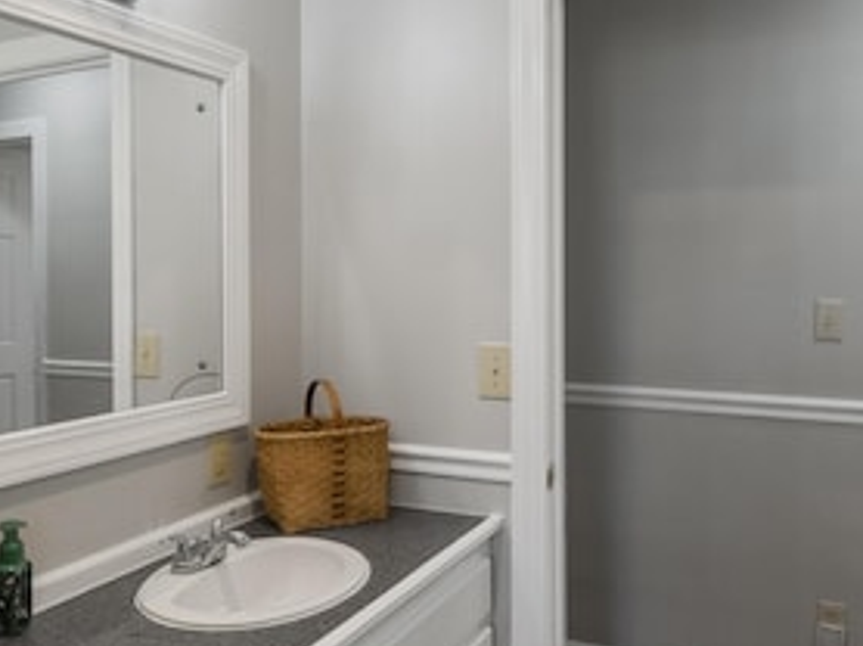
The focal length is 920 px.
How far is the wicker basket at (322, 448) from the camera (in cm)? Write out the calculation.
Edges: (320, 377), (320, 531)
Actual size ≈ 34.6 cm
Size in pixels = 531 − 377 = 154 px
Distance from the camera = focal length × actual size ÷ size in pixels = 920 × 34.6 ÷ 154 = 206.7 cm
